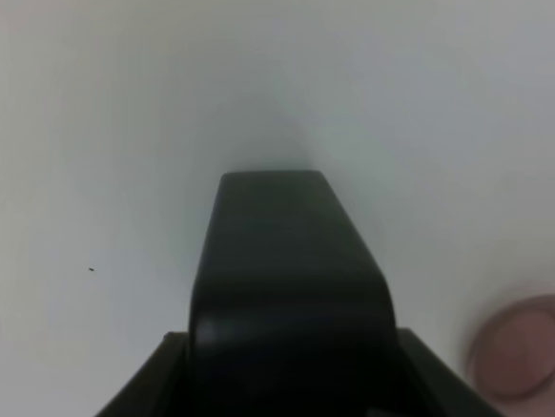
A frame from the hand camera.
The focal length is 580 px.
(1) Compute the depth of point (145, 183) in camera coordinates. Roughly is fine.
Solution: 0.18 m.
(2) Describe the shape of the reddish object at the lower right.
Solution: round
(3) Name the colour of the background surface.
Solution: pale grey or off-white
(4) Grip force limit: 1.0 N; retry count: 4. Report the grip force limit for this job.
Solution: 1.0 N
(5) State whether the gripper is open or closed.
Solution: can't tell from this view
